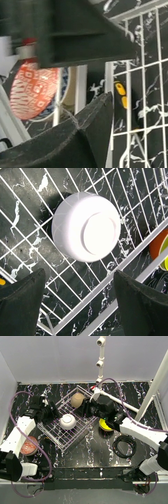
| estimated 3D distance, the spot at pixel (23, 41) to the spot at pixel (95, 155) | 5.7 inches |
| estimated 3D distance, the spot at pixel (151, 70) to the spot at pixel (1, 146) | 14.3 inches |
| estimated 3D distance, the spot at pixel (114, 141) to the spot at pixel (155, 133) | 2.9 inches |
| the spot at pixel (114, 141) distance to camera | 18.1 inches |
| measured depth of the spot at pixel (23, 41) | 9.3 inches |
